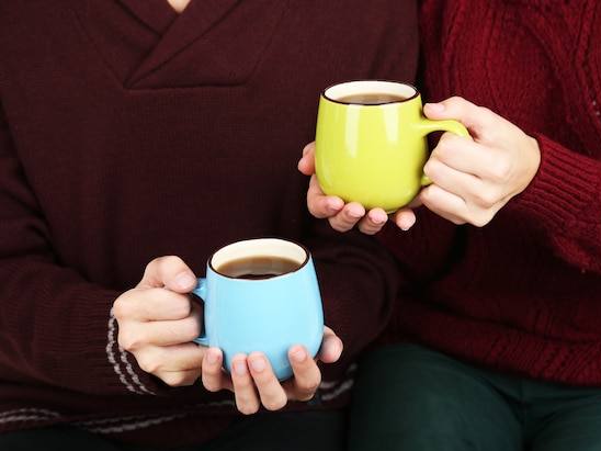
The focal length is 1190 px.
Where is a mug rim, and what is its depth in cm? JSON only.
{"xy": [269, 243], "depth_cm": 94.8}
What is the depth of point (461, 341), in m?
1.23
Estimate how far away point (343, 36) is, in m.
1.17
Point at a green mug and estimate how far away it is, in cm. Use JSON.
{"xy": [374, 143], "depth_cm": 96.3}
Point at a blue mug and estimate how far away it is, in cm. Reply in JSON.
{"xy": [261, 301], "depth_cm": 88.5}
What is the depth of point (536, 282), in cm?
122.1
